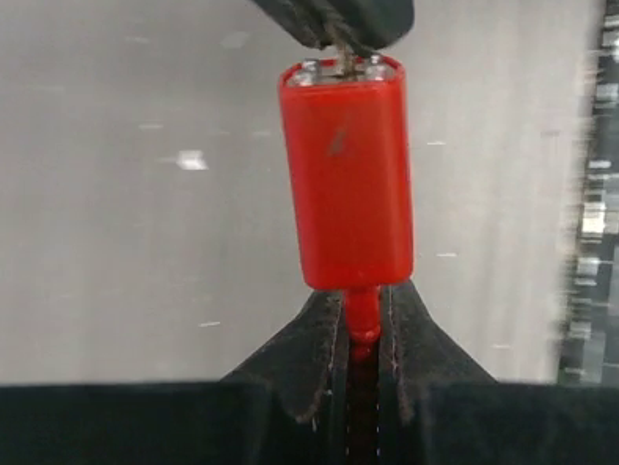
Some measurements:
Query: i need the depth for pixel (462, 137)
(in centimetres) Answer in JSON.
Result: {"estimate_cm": 29.4}
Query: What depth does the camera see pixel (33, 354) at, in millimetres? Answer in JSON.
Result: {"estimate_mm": 332}
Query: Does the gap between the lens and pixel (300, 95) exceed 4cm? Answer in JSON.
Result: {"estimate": true}
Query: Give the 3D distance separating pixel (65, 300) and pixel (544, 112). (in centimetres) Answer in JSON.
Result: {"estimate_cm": 25.8}
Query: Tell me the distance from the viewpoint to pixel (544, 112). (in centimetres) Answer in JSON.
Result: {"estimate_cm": 28.8}
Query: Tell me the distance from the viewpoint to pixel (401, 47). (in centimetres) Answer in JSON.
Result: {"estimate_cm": 29.4}
